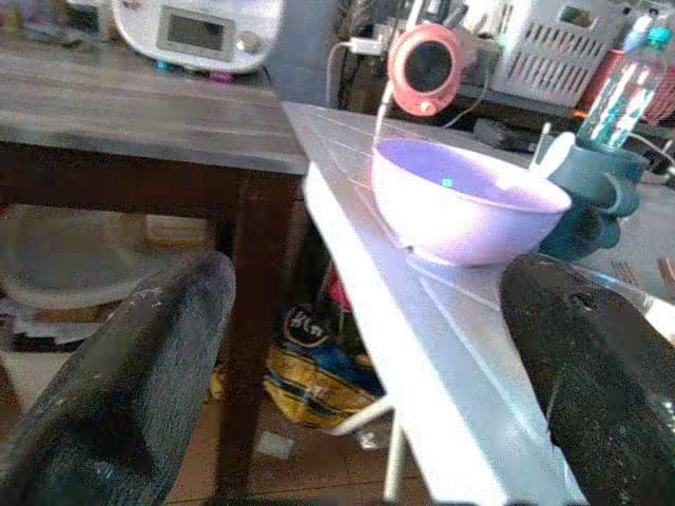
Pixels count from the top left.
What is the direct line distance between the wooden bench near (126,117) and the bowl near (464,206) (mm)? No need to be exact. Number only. 384
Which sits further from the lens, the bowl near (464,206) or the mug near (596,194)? mug
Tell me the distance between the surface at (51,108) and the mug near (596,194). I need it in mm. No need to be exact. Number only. 505
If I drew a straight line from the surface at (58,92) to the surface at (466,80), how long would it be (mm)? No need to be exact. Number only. 648
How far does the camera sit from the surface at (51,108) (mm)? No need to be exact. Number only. 431
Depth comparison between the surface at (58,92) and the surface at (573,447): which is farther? surface at (58,92)
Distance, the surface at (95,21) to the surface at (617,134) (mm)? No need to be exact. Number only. 874
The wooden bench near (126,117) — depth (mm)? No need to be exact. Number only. 456
